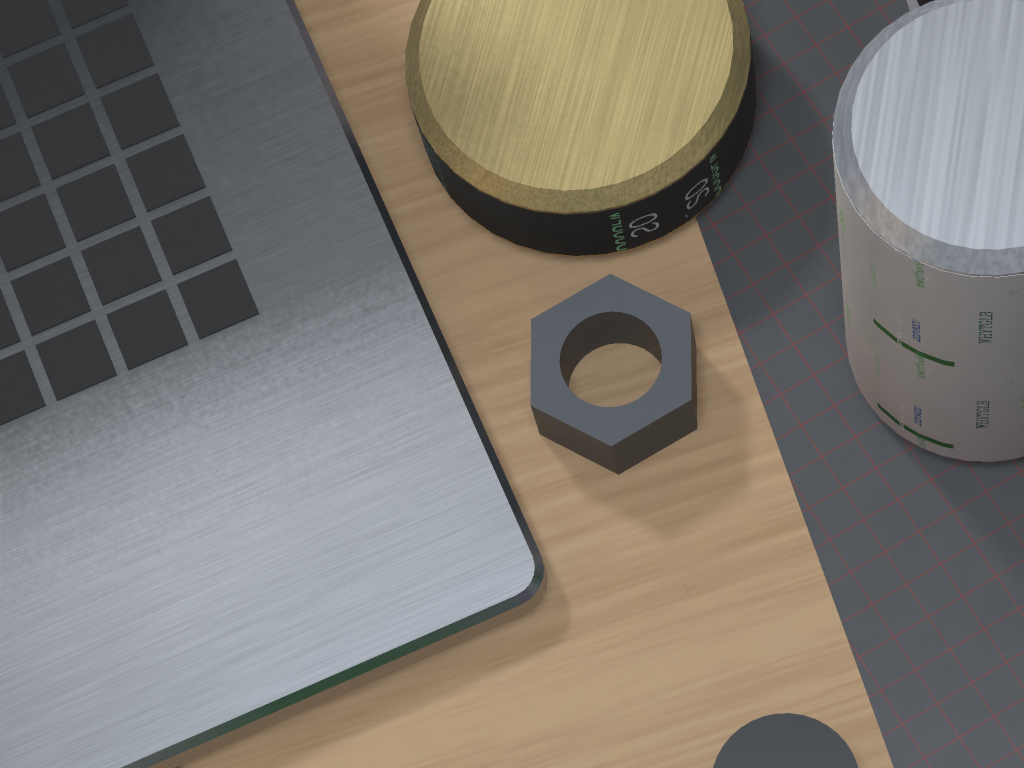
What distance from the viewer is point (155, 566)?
0.801m

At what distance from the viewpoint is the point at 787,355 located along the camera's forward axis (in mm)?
815

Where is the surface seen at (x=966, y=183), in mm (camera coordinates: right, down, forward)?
(94, -42, 693)

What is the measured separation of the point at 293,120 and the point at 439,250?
0.163ft

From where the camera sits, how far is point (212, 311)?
2.698 feet

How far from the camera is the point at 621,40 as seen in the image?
2.662ft

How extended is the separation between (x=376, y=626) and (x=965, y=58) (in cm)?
19.9

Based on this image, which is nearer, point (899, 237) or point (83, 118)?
point (899, 237)

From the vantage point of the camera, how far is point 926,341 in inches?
28.82

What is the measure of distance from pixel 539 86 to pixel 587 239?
0.128ft

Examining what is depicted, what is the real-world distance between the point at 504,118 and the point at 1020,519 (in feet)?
0.514

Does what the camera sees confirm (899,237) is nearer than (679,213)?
Yes

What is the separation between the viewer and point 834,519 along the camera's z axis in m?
0.798

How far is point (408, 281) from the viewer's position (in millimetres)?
820

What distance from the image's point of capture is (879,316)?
73.9 centimetres

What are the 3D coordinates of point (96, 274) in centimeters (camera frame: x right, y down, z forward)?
(-10.3, -2.7, 83.0)

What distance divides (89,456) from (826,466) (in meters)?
0.179

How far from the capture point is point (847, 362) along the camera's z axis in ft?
2.664

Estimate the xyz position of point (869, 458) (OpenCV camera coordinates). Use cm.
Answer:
(8.6, 1.8, 80.2)

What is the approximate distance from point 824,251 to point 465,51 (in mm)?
101
